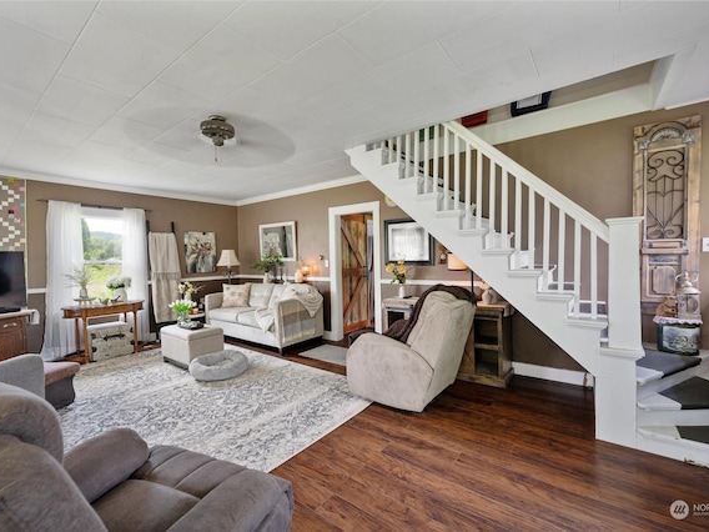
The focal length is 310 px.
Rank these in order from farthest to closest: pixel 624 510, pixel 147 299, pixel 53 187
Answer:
pixel 147 299
pixel 53 187
pixel 624 510

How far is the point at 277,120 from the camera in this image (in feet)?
9.52

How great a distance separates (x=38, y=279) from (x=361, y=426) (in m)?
4.95

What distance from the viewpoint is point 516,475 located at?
191 centimetres

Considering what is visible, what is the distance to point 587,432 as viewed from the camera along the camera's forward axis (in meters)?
2.30

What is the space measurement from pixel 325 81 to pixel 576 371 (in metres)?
3.57

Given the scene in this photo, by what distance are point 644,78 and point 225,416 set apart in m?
4.73

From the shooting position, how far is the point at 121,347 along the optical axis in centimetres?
461

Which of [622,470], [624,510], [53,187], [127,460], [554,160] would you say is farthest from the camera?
[53,187]

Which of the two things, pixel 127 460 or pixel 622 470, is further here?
pixel 622 470

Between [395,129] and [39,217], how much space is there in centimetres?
498

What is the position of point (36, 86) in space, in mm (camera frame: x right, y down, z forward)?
(-2255, -1273, 2294)

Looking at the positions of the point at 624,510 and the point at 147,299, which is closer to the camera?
the point at 624,510

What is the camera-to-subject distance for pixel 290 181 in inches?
203

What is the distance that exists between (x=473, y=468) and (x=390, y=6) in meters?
2.73

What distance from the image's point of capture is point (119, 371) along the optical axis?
3.93 m

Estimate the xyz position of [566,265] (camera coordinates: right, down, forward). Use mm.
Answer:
(2257, -7, 3279)

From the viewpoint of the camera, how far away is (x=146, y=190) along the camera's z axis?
17.8 ft

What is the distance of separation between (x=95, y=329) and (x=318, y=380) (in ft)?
11.0

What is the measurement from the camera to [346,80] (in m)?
2.28

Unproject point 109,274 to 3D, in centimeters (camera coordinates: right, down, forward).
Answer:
(-391, 13, 511)

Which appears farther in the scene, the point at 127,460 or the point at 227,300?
the point at 227,300

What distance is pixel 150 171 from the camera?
4414 millimetres
